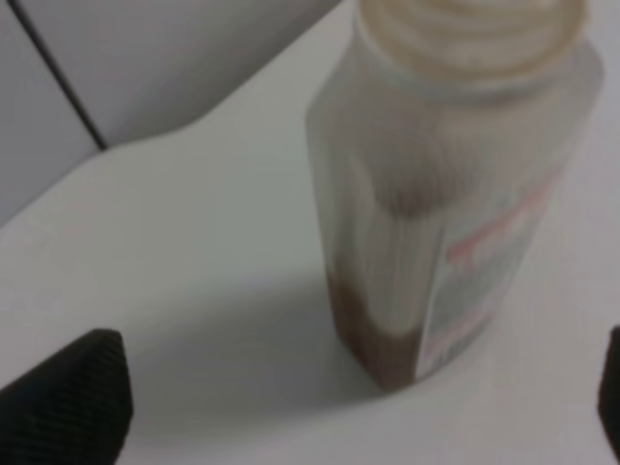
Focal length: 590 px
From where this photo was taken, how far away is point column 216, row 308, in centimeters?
20.2 centimeters.

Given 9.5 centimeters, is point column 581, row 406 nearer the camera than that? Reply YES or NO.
NO.

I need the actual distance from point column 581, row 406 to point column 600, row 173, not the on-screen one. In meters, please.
0.087 meters.

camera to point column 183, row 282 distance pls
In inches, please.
8.2 inches.

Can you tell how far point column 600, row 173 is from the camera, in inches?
8.6 inches.

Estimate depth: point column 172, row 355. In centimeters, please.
19.4 centimeters.

